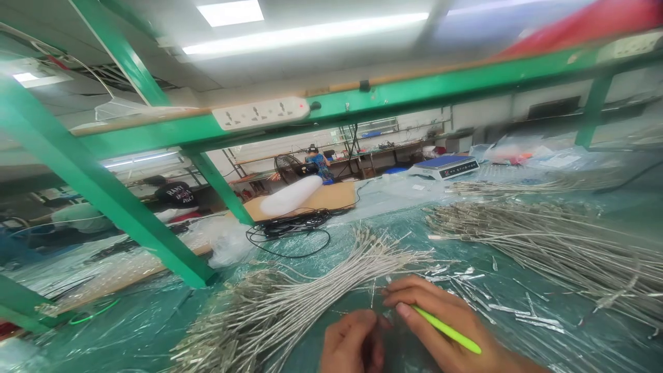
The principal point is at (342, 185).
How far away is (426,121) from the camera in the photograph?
360.3 cm

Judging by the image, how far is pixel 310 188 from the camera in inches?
42.39

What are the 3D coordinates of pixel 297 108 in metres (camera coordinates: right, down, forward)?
(-0.089, -0.201, 0.318)

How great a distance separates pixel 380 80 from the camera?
340mm

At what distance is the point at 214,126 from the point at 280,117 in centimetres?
14.0

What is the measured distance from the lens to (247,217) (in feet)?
2.475

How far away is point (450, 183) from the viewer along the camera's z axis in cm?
83.9

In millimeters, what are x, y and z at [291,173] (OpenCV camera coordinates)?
(-444, -144, 1390)

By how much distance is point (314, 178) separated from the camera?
119.6cm

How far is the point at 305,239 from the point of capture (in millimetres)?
591

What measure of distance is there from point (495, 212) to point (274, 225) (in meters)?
0.806

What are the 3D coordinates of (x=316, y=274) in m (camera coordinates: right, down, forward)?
(-0.070, 0.304, 0.417)

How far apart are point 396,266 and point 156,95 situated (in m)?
0.954

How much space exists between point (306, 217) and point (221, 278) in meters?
0.373

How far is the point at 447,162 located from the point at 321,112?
36.09 inches

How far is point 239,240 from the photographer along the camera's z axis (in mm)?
600

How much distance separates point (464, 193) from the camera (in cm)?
69.6
